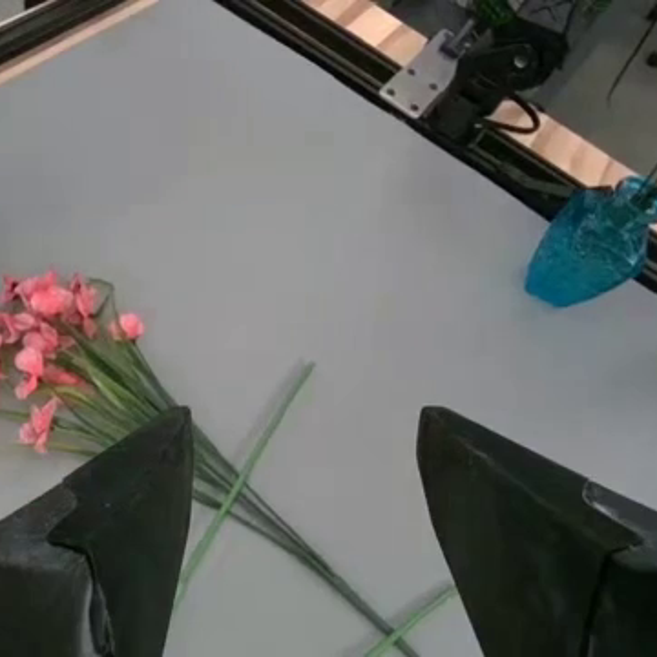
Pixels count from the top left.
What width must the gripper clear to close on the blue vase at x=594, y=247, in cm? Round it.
8 cm, roughly.

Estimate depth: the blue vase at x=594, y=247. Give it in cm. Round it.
49 cm or so.

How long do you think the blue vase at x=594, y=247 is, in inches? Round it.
I make the blue vase at x=594, y=247 about 5 in.

